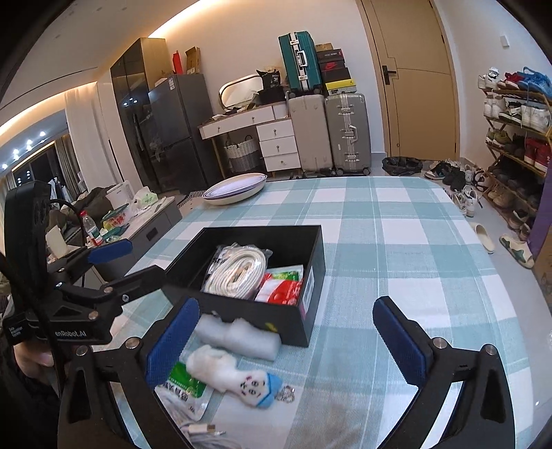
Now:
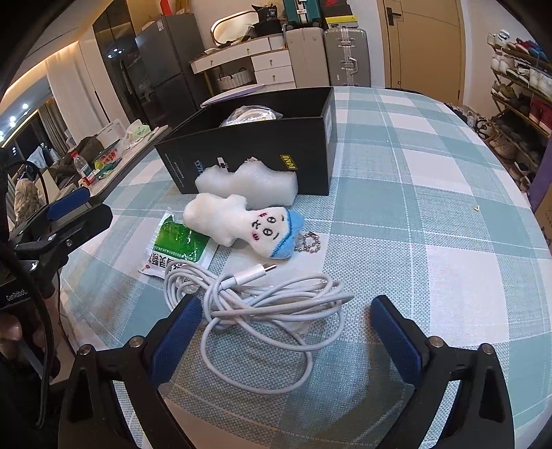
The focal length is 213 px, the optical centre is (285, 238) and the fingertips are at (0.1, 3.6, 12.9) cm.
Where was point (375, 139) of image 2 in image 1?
[363, 268]
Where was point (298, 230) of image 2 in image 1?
[277, 389]
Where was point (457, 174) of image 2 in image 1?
[441, 302]
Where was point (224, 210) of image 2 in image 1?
[218, 370]
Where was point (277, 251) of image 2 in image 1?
[260, 404]
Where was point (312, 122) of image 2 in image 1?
[288, 307]
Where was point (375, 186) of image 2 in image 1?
[352, 335]
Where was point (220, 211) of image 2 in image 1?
[216, 371]
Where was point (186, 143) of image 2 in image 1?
[183, 292]
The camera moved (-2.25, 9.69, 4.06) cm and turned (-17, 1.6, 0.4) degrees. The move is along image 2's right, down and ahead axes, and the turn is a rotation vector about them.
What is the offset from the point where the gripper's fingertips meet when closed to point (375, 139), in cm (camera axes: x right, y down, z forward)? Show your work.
Same point in image 1: (363, 268)
Lens distortion: too large to triangulate
Estimated depth: about 26.6 cm
Right of the camera: about 13.1 cm
Down from the camera: about -14.5 cm
Offset = (right, down, depth) - fingertips = (13.1, -14.5, 26.6) - (0.1, 3.6, 12.9) = (13.0, -18.1, 13.7) cm
If I closed now, would that point be between the fingertips? no
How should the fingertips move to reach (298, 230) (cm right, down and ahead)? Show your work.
Same point in image 1: (277, 389)
Lens distortion: too large to triangulate
Estimated depth: about 16.2 cm
Right of the camera = (x - centre x) * depth / focal length = (298 - 285) * 16.2 / 213 = 1.0 cm
Down from the camera = (y - centre y) * depth / focal length = (230 - 238) * 16.2 / 213 = -0.6 cm
Offset = (right, down, depth) - fingertips = (1.0, -0.6, 16.2) - (0.1, 3.6, 12.9) = (0.9, -4.2, 3.3) cm
If I closed now, would that point be between the fingertips? no
